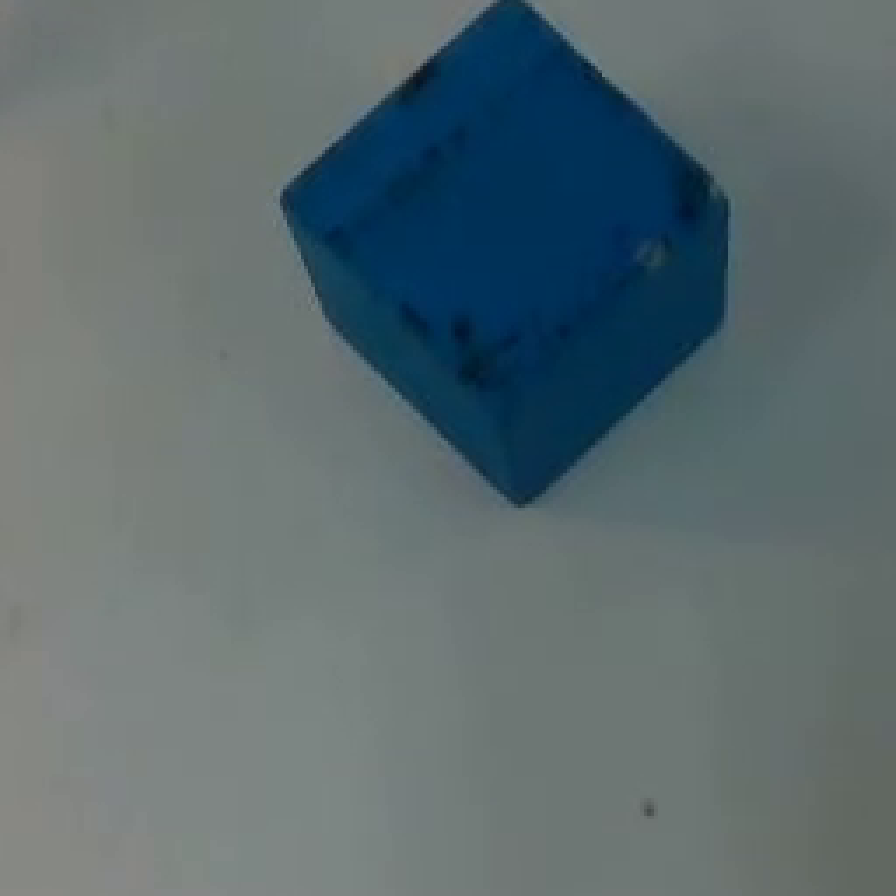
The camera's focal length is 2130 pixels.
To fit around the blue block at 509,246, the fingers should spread 6 centimetres.
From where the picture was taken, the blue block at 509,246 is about 32 centimetres away.
